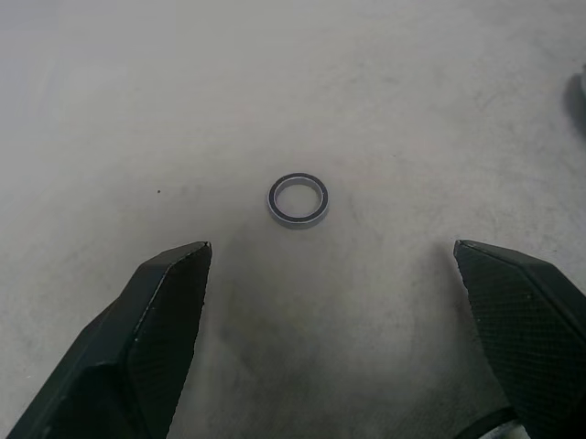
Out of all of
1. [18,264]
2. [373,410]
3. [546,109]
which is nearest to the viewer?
[373,410]

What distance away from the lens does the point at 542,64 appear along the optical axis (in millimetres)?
154

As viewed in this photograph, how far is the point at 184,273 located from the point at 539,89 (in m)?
0.157

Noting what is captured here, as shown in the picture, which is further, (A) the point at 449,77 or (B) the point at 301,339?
(A) the point at 449,77

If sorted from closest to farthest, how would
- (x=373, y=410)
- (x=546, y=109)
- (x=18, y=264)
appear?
(x=373, y=410) → (x=18, y=264) → (x=546, y=109)

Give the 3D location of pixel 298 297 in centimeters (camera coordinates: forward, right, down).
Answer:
(10.7, 0.2, 2.2)

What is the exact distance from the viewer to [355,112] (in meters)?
0.147

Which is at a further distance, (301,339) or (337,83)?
(337,83)

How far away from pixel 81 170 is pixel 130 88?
0.155 feet

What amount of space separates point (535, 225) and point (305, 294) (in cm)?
7.8

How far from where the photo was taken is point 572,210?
117mm

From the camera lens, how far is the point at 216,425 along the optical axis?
3.56 inches

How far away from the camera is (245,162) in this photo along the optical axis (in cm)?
13.6

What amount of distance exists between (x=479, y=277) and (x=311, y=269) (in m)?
0.047

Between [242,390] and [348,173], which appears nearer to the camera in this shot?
[242,390]

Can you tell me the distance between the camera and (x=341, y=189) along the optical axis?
0.127 meters

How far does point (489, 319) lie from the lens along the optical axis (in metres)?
0.082

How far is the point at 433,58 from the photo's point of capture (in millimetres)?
161

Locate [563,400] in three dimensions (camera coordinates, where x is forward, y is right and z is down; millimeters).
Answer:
(61, 46, 31)

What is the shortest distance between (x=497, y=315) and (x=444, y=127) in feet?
0.279

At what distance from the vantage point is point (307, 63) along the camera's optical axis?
0.542 feet

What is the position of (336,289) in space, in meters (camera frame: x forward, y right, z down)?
(0.108, 0.013, 0.020)

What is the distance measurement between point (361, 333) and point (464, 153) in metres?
0.079
